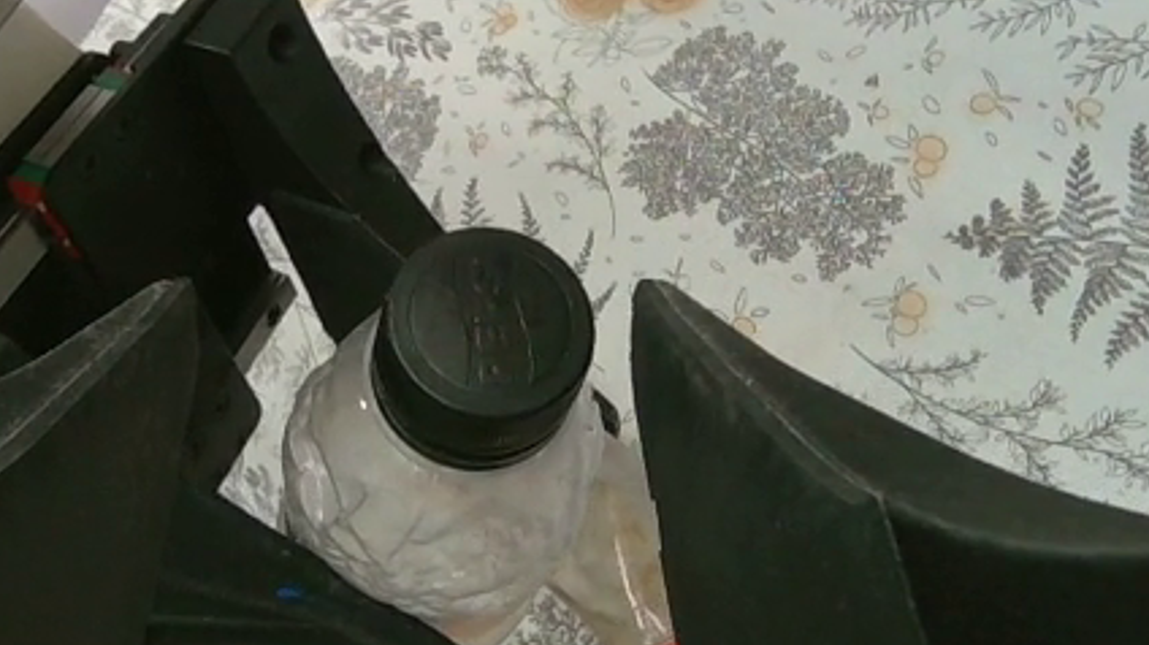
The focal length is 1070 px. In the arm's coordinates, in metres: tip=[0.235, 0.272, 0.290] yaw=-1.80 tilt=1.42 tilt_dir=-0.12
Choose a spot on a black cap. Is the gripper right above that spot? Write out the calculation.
Black cap: at (483, 350)
Spot straight below the gripper: (411, 308)
Error right in the picture ≈ 0.010 m
Error up in the picture ≈ -0.008 m
Picture right, in the arm's axes = (cos(yaw), sin(yaw)) = (cos(-1.80), sin(-1.80)) = (-0.227, -0.974)
Picture up, in the arm's axes = (-sin(yaw), cos(yaw)) = (0.974, -0.227)
Move = error right × picture right + error up × picture up = 0.010 × (-0.227, -0.974) + (-0.008) × (0.974, -0.227) = (-0.010, -0.008) m
New position = tip + move = (0.235, 0.272) + (-0.010, -0.008) = (0.225, 0.264) m
Distance to move = √((-0.010)² + (-0.008)²) = 0.013 m
Lined up (within 0.02 m)? 0.013 < 0.02, so yes
